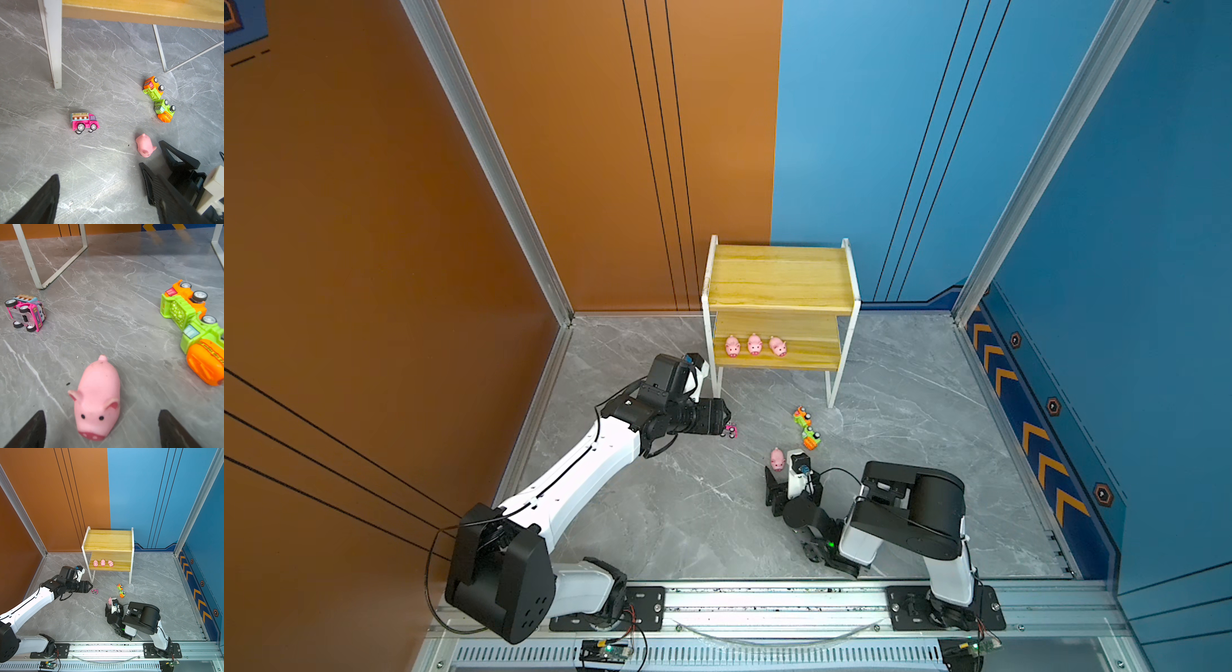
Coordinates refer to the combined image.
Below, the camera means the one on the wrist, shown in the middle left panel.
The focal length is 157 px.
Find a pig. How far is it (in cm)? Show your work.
Pixel: (98, 398)
Opposite edges: (74, 404), (120, 393)
Apparent span = √((120 − 74)² + (404 − 393)²) = 47 px
Actual span ≈ 3.0 cm
Distance = focal length × actual span ÷ apparent span = 157 × 3.0 ÷ 47 = 10.0 cm
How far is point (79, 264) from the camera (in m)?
0.33
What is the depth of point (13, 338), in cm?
18.5
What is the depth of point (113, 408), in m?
0.10
